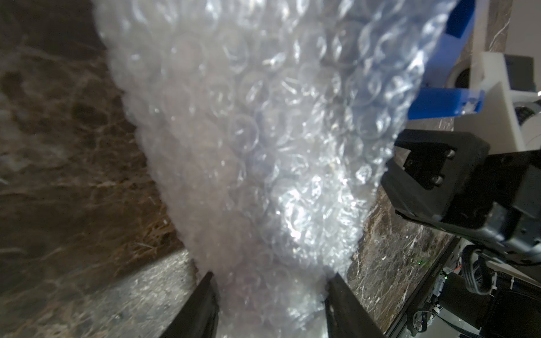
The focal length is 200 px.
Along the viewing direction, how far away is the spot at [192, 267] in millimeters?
By my estimate, the spot at [192, 267] is 111 millimeters from the camera.

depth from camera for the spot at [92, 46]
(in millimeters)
By my estimate, the spot at [92, 46] is 74 millimeters from the camera.

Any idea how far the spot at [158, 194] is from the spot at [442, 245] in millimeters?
The spot at [158, 194] and the spot at [442, 245] sit about 486 millimeters from each other.

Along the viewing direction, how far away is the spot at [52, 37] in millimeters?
The spot at [52, 37] sits 68 millimeters from the camera.

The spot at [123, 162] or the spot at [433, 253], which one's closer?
Between the spot at [123, 162] and the spot at [433, 253], the nearer to the camera turns out to be the spot at [123, 162].

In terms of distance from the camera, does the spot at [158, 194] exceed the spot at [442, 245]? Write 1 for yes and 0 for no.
0

